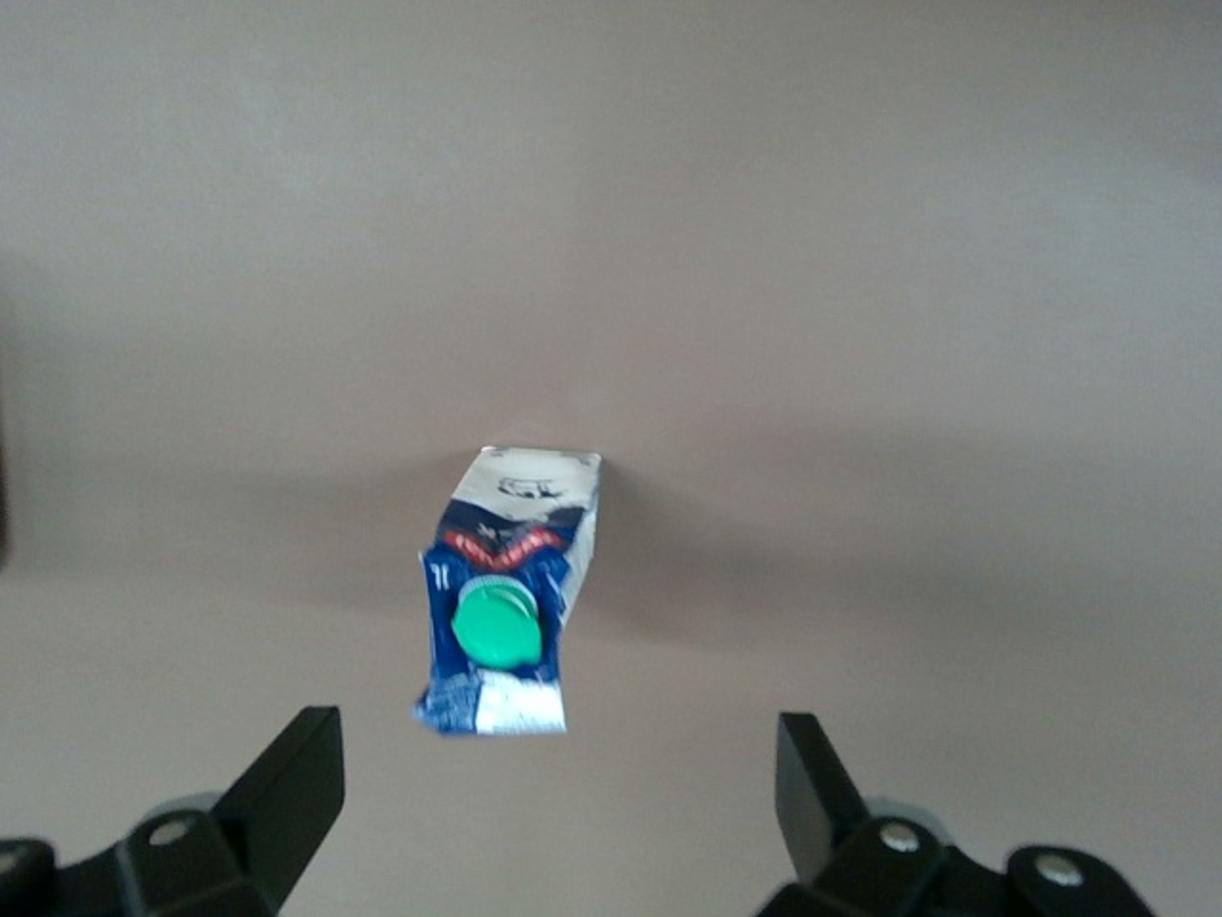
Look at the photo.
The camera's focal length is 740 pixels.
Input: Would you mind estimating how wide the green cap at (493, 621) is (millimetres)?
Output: 33
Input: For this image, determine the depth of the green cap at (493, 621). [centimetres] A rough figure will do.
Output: 29
